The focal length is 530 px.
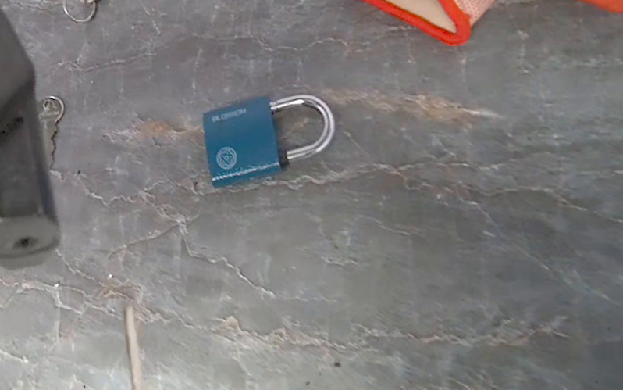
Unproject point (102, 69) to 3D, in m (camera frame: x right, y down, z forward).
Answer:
(-0.125, -0.071, 0.295)

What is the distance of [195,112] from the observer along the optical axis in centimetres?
28.0

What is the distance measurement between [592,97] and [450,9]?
2.54 inches

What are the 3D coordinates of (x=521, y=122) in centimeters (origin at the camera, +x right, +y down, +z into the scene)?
(8.2, -2.9, 26.0)

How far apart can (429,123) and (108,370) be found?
19.0 cm

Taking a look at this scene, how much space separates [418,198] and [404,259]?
26mm

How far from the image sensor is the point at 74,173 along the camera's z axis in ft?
0.922

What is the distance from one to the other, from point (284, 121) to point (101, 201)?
107 millimetres

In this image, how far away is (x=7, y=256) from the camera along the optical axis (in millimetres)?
80

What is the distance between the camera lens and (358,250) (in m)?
0.254

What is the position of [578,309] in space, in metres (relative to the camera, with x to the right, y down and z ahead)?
(0.094, 0.041, 0.240)

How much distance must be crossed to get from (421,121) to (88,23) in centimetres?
20.1

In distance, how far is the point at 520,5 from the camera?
0.893ft

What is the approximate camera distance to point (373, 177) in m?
0.261

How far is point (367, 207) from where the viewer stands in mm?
258

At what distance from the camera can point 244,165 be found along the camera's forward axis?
255mm

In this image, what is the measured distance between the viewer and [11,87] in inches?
2.76
